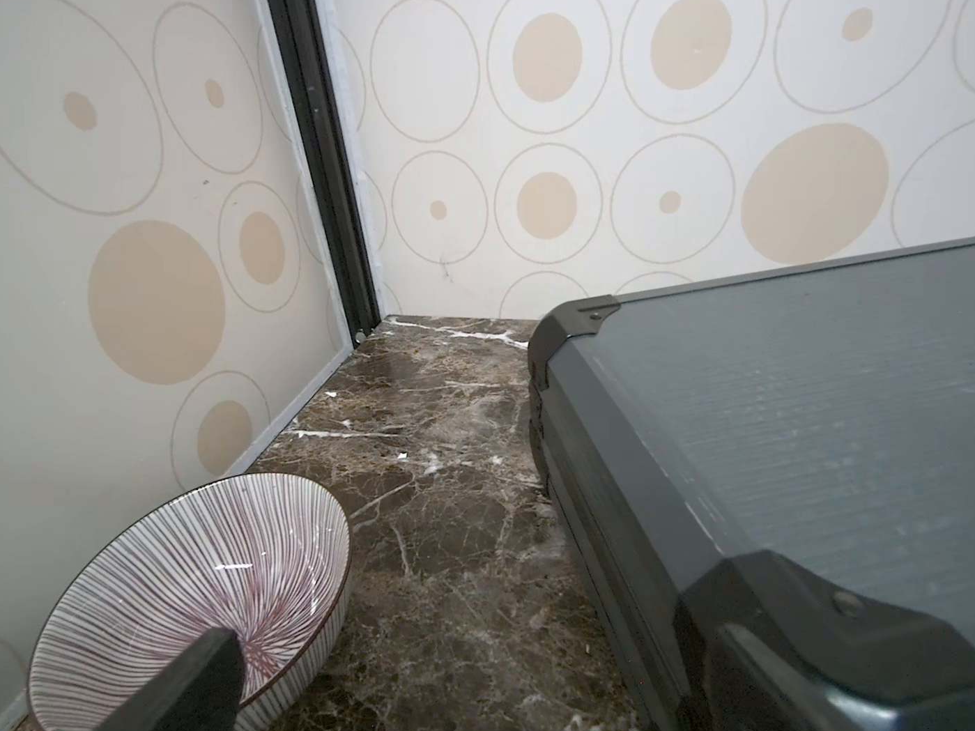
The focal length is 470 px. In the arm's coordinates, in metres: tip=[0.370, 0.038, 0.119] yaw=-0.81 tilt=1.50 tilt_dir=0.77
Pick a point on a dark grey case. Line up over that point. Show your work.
Dark grey case: pixel (858, 441)
Going straight down, the gripper lands at: (477, 691)
Offset right in the image ≈ 0.126 m
Offset up in the image ≈ 0.067 m
Image right, in the arm's axes = (cos(yaw), sin(yaw)) = (cos(-0.81), sin(-0.81)) = (0.689, -0.724)
Image up, in the arm's axes = (-sin(yaw), cos(yaw)) = (0.724, 0.689)
Move = offset right × image right + offset up × image up = 0.126 × (0.689, -0.724) + 0.067 × (0.724, 0.689) = (0.135, -0.045) m
Goal = tip + move = (0.370, 0.038) + (0.135, -0.045) = (0.505, -0.007) m
Length of the move = √(0.135² + (-0.045)²) = 0.142 m
Lined up to begin with (within 0.02 m)? 0.142 ≥ 0.02, so no
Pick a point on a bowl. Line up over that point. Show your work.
Bowl: pixel (198, 571)
Going straight down, the gripper lands at: (477, 691)
Offset right in the image ≈ -0.139 m
Offset up in the image ≈ 0.096 m
Image right, in the arm's axes = (cos(yaw), sin(yaw)) = (cos(-0.81), sin(-0.81)) = (0.689, -0.724)
Image up, in the arm's axes = (-sin(yaw), cos(yaw)) = (0.724, 0.689)
Move = offset right × image right + offset up × image up = -0.139 × (0.689, -0.724) + 0.096 × (0.724, 0.689) = (-0.026, 0.167) m
Goal = tip + move = (0.370, 0.038) + (-0.026, 0.167) = (0.344, 0.205) m
Length of the move = √((-0.026)² + 0.167²) = 0.169 m
Lined up to begin with (within 0.02 m)? 0.169 ≥ 0.02, so no
